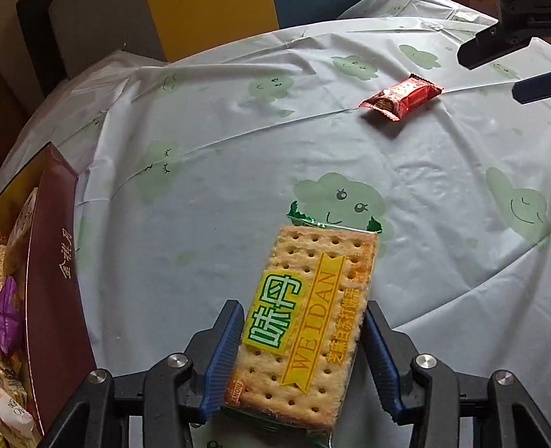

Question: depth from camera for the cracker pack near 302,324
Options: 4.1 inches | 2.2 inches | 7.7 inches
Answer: 4.1 inches

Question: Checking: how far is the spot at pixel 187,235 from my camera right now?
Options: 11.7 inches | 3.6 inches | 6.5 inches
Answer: 6.5 inches

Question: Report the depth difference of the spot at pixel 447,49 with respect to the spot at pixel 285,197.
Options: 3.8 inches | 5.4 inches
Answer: 3.8 inches

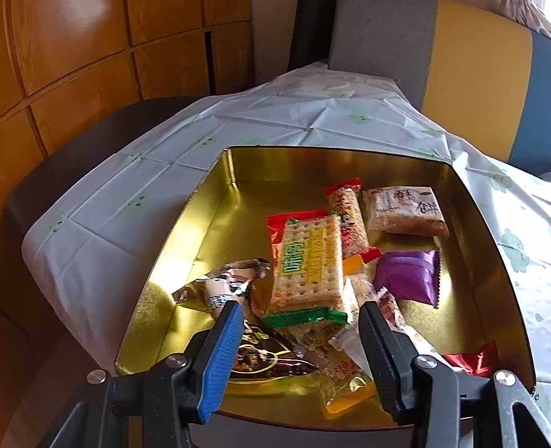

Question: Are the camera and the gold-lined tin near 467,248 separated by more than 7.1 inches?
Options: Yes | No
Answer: Yes

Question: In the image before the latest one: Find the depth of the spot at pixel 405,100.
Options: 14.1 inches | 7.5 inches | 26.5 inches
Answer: 7.5 inches

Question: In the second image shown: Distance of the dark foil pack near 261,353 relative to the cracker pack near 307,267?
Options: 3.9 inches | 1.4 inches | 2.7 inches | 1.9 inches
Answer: 2.7 inches

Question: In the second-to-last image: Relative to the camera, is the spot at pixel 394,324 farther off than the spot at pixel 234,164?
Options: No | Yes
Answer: No

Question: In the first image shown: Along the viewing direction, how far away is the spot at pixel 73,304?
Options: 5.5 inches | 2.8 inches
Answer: 5.5 inches

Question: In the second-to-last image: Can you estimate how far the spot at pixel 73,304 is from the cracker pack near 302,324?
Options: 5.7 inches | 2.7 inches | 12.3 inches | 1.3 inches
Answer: 5.7 inches

